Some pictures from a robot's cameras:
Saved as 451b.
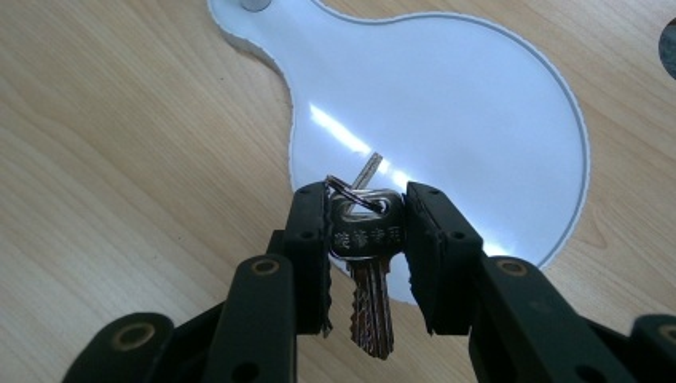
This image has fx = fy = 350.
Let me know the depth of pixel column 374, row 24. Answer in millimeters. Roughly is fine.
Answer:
207
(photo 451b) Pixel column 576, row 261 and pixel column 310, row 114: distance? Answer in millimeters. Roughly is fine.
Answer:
177
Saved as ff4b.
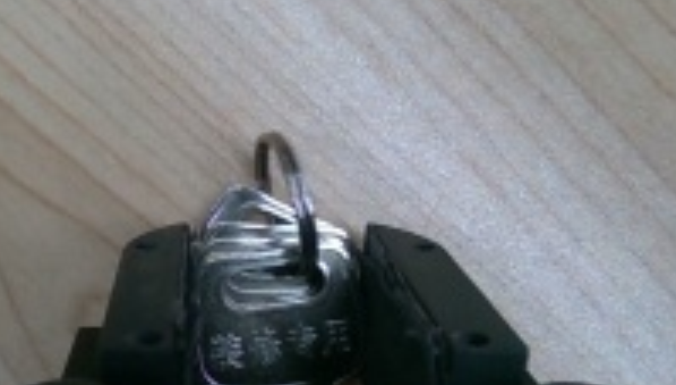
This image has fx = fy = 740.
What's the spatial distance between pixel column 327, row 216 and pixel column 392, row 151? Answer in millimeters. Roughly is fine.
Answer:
14
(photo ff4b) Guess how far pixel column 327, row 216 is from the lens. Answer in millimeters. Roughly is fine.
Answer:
113
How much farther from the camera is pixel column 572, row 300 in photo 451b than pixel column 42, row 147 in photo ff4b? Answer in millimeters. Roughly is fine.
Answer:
91
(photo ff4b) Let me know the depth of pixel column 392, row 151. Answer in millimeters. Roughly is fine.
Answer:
116
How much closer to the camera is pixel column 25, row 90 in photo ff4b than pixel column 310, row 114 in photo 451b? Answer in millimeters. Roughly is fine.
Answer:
92
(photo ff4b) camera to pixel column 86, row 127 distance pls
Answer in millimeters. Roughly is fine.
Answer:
109
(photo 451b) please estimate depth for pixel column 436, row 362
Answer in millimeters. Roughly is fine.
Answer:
198
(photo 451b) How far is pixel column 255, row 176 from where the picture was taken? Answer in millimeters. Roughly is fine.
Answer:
211
